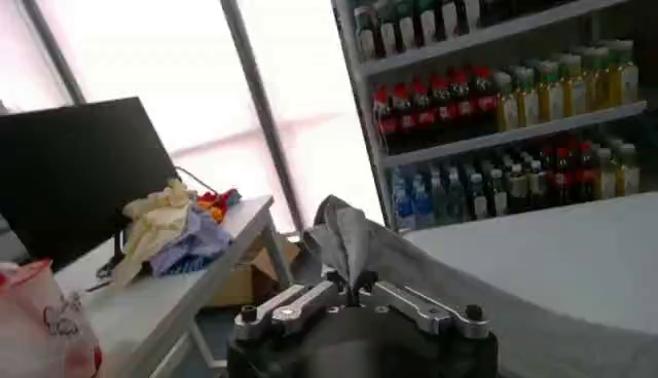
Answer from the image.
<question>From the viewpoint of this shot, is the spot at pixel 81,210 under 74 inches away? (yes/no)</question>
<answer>yes</answer>
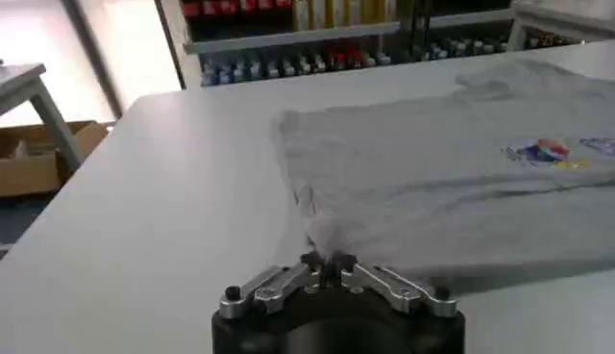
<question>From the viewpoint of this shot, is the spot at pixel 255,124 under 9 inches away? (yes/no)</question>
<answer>no</answer>
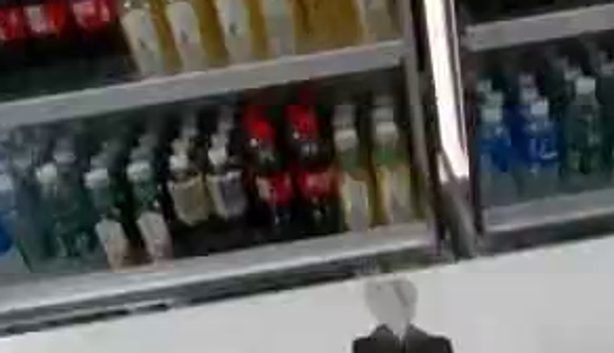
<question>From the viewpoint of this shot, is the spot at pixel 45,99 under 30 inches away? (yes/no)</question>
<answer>no</answer>
